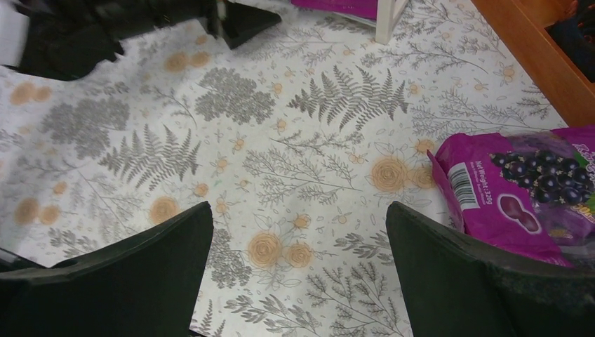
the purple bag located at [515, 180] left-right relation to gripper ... Right.
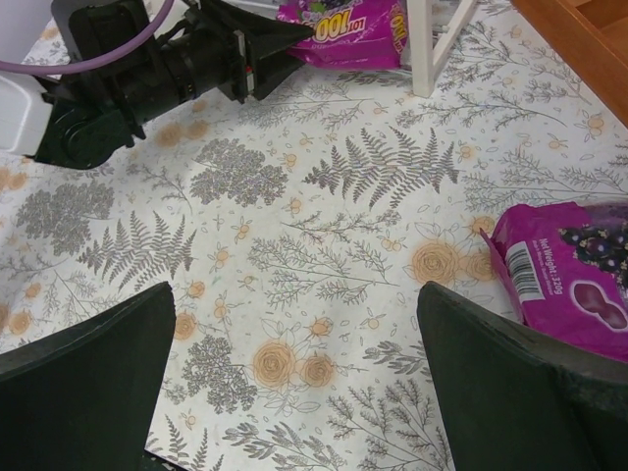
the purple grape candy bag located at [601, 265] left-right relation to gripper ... Right.
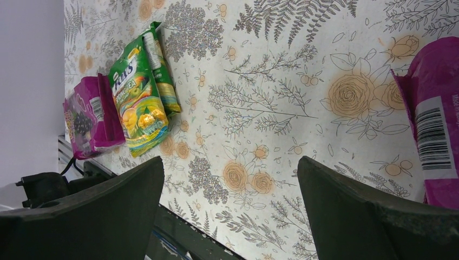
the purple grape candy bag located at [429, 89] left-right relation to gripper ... Right.
